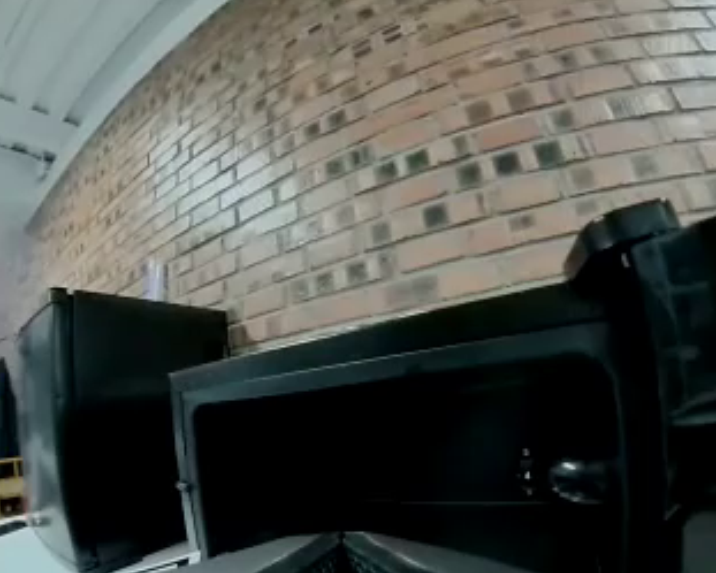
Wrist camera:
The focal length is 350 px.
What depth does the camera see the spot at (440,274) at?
Roughly 59.7 centimeters from the viewpoint.
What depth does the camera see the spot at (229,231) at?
Roughly 86.4 centimeters from the viewpoint.
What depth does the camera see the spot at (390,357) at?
Roughly 19.1 centimeters from the viewpoint.
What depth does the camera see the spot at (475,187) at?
Roughly 60.1 centimeters from the viewpoint.
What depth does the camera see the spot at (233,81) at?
Roughly 99.5 centimeters from the viewpoint.
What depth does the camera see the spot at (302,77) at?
Roughly 85.5 centimeters from the viewpoint.
